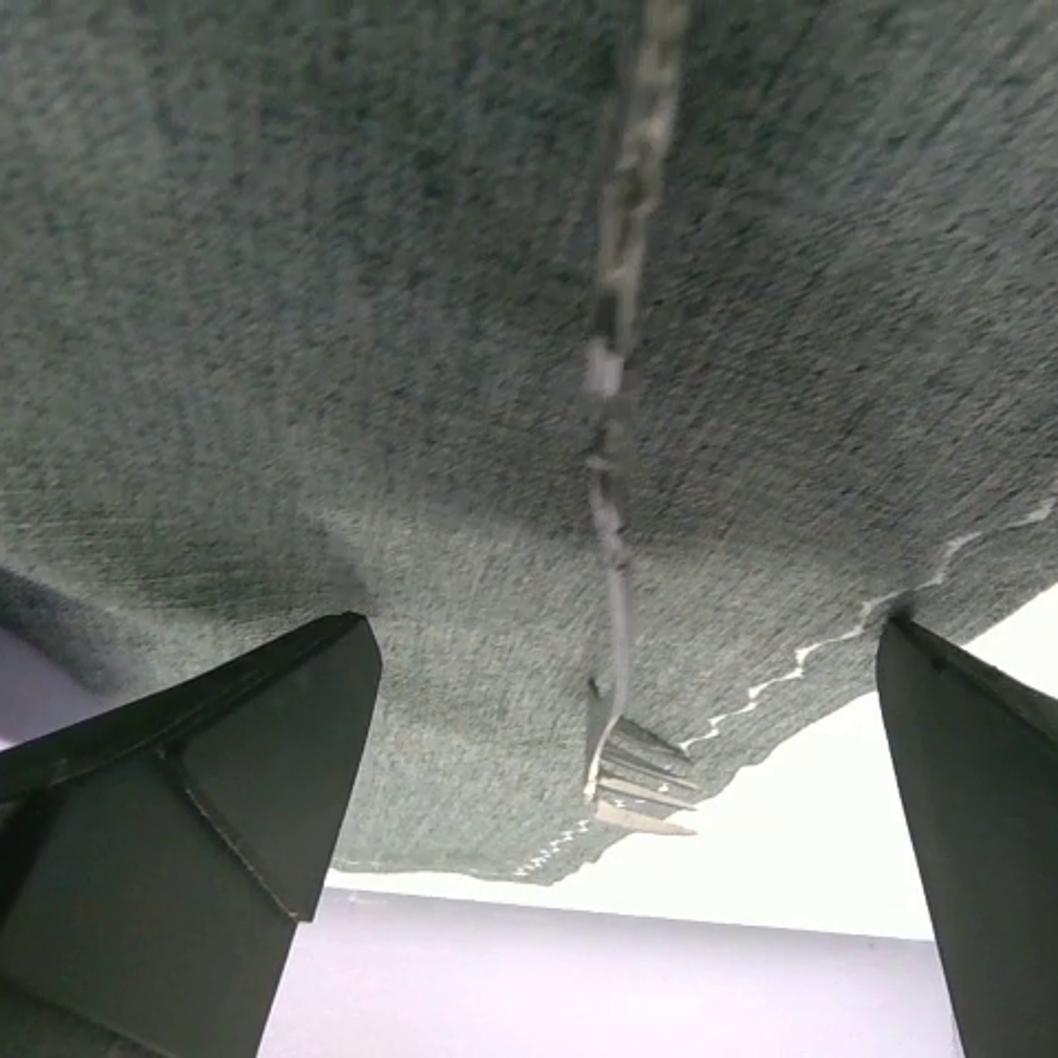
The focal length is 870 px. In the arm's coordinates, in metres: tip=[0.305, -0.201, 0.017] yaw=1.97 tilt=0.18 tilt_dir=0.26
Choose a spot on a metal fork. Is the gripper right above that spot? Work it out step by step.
Metal fork: pixel (609, 441)
Going straight down, the gripper lands at: (624, 622)
Gap right in the image ≈ 0.000 m
Gap up in the image ≈ 0.052 m
Image right, in the arm's axes = (cos(yaw), sin(yaw)) = (cos(1.97), sin(1.97)) = (-0.389, 0.921)
Image up, in the arm's axes = (-sin(yaw), cos(yaw)) = (-0.921, -0.389)
Move = gap right × image right + gap up × image up = 0.000 × (-0.389, 0.921) + 0.052 × (-0.921, -0.389) = (-0.048, -0.020) m
New position = tip + move = (0.305, -0.201) + (-0.048, -0.020) = (0.257, -0.221) m
Length of the move = √((-0.048)² + (-0.020)²) = 0.052 m
Lined up (within 0.02 m)? 0.052 ≥ 0.02, so no
